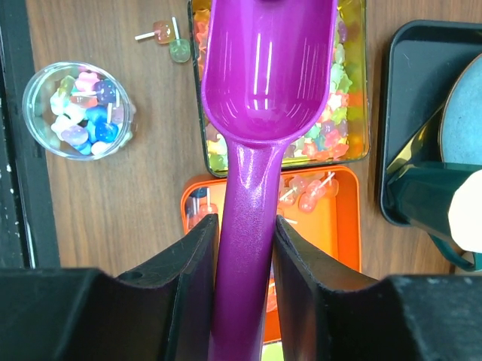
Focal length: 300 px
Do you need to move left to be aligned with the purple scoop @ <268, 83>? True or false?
False
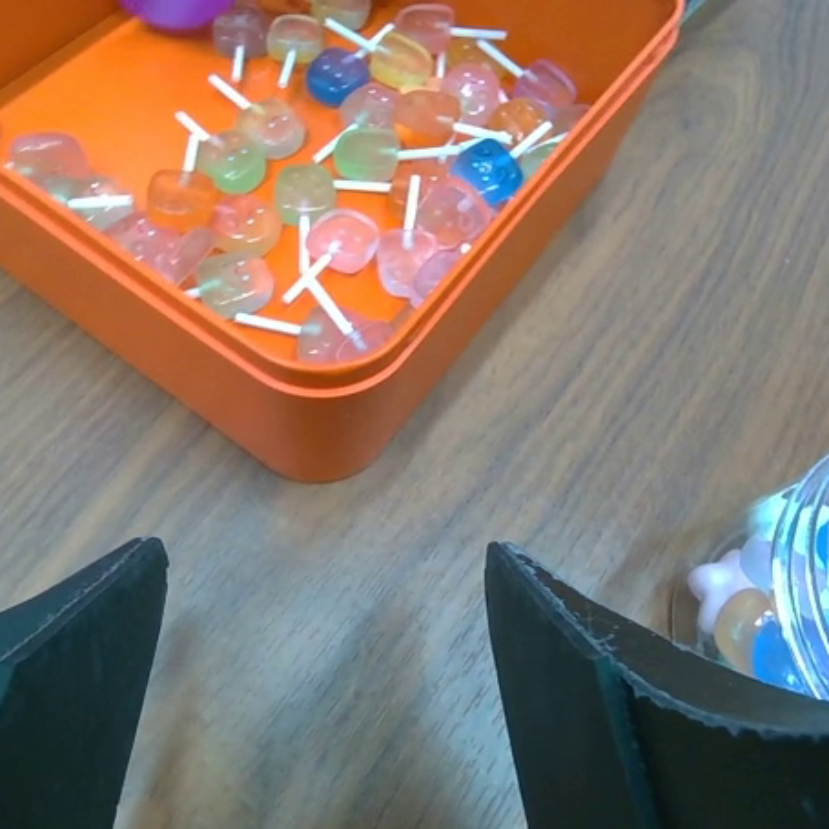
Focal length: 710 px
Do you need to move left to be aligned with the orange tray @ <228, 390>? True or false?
True
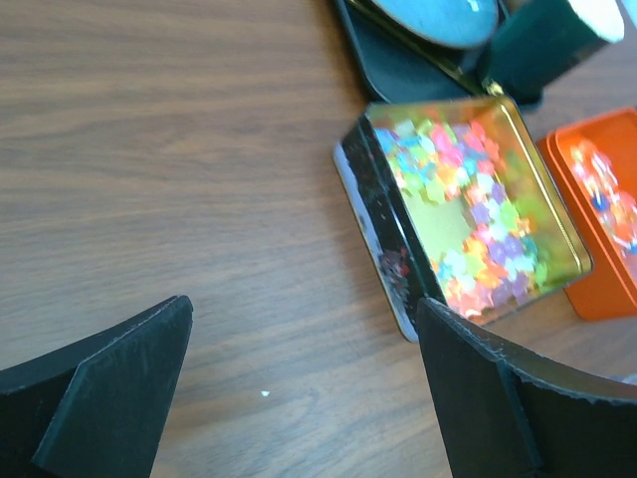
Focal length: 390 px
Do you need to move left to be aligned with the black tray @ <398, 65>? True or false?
False
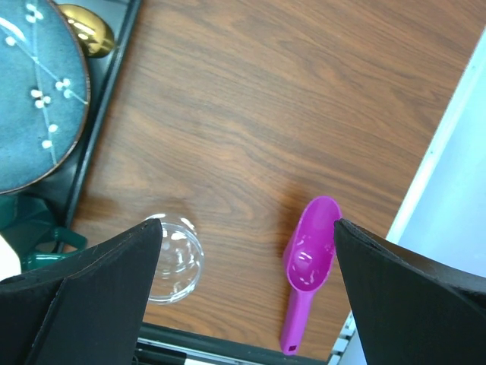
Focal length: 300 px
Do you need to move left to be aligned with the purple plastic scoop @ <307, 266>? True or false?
False
